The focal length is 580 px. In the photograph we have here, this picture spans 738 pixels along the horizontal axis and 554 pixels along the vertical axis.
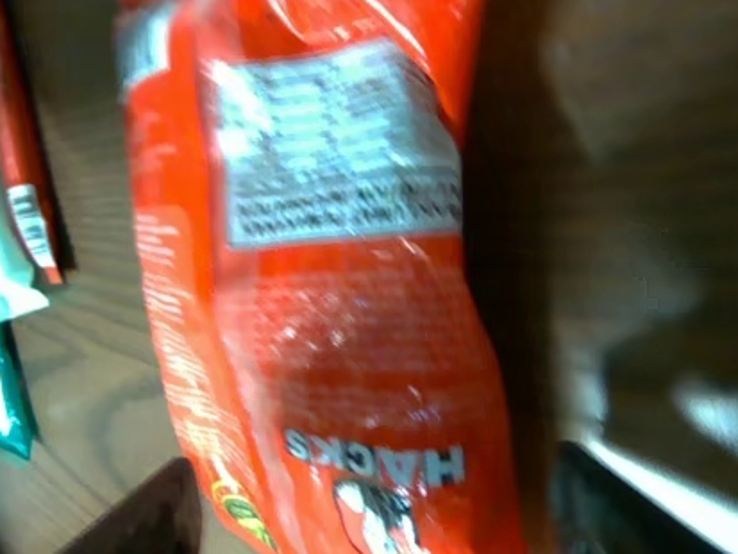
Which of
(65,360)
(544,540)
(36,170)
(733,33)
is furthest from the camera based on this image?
(65,360)

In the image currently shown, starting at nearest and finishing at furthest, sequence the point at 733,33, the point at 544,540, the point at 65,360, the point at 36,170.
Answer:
1. the point at 733,33
2. the point at 544,540
3. the point at 36,170
4. the point at 65,360

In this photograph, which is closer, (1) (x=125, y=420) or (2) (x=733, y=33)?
(2) (x=733, y=33)

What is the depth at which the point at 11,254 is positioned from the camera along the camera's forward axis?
0.754 feet

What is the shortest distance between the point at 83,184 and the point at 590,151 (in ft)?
0.597

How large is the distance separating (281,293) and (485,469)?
0.137 feet

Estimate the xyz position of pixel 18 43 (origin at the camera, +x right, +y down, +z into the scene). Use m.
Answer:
(-0.134, -0.089, 0.220)

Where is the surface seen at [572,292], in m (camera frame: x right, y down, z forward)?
(0.035, 0.003, 0.101)

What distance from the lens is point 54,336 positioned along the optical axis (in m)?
0.258

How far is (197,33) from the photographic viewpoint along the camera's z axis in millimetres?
96

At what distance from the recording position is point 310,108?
3.49 inches

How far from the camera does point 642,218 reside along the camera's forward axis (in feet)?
0.301

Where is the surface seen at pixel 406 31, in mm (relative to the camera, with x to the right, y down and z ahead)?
(5, -35, 82)

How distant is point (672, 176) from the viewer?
0.088 metres

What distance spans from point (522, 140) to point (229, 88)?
5.0 cm

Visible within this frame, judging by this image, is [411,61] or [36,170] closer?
[411,61]

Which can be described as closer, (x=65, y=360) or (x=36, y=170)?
(x=36, y=170)

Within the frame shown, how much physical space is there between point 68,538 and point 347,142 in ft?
1.028

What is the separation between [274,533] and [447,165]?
7.8 cm

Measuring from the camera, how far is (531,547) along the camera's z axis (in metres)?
0.118

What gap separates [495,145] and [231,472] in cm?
8.2

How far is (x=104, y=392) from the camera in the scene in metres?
0.237

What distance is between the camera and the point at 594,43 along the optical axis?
0.091 m
